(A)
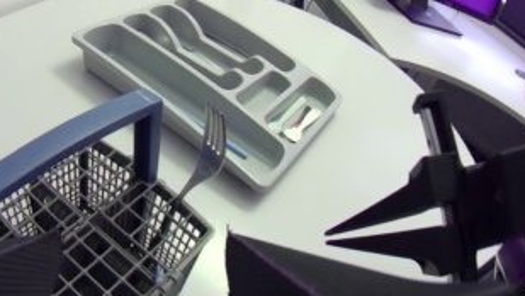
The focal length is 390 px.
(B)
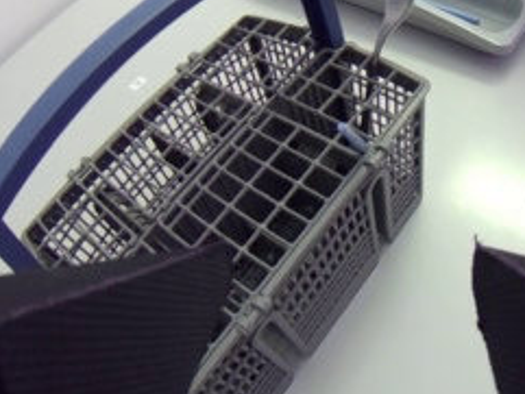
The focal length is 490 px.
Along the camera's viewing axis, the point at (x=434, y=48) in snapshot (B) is 43 centimetres out.
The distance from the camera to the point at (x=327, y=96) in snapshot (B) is 28 centimetres.
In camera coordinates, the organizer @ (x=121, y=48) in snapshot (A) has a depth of 58 centimetres.
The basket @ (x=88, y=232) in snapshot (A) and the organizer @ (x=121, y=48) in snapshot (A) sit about 41 centimetres from each other.
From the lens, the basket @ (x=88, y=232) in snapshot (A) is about 24 centimetres away.
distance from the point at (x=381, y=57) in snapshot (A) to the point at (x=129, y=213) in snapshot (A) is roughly 82 centimetres
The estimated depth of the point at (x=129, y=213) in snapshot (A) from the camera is 27 centimetres.
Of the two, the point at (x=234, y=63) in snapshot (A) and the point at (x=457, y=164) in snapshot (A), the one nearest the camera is the point at (x=457, y=164) in snapshot (A).
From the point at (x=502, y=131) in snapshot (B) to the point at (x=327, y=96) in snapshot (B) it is 18 centimetres.
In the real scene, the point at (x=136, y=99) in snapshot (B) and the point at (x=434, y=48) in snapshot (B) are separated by 31 centimetres, point to point.
